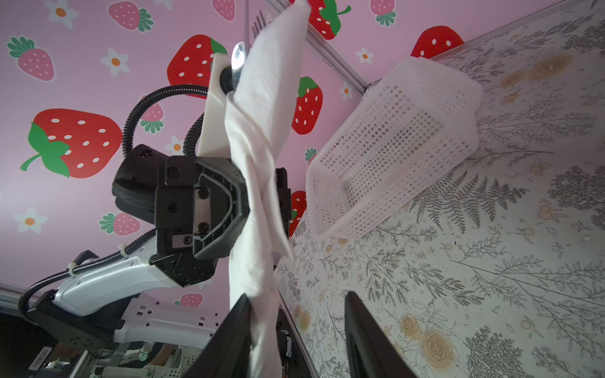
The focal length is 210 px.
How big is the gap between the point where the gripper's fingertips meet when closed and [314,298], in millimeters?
454

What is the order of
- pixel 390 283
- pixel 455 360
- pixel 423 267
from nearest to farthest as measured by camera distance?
pixel 455 360, pixel 423 267, pixel 390 283

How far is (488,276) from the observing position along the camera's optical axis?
0.263 meters

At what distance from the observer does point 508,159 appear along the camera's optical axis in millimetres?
303

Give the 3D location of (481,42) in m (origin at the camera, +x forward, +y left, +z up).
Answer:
(0.450, -0.387, 0.282)

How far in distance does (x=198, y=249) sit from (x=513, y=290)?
0.334 meters

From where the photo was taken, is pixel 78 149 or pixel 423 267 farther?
pixel 78 149

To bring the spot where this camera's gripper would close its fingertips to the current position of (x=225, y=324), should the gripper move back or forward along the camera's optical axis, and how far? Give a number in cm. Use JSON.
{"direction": "back", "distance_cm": 2.1}

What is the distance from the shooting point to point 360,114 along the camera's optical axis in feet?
1.748

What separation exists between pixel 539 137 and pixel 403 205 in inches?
7.93

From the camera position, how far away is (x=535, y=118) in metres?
0.299

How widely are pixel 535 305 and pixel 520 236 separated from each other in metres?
0.071

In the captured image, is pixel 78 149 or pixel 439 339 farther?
pixel 78 149

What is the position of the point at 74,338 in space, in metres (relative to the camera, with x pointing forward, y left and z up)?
(0.317, 0.337, -0.216)

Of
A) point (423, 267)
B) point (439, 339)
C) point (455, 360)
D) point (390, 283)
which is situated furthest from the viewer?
point (390, 283)

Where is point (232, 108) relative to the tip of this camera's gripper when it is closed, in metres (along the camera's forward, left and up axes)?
(0.007, 0.031, 0.084)

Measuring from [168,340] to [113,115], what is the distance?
54.6cm

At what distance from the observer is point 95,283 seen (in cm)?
28.2

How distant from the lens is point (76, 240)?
57.2 centimetres

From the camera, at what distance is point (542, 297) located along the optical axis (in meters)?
0.221

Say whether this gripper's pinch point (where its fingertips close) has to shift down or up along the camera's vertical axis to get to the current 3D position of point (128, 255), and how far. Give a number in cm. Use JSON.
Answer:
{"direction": "down", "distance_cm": 3.6}

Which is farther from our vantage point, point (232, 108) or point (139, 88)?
point (139, 88)

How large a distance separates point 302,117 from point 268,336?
28.95 inches

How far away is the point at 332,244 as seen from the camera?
0.538 meters

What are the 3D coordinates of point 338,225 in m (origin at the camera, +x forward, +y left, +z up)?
(0.381, -0.070, -0.068)

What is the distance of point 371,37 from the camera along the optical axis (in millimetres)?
621

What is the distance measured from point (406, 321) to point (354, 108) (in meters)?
0.714
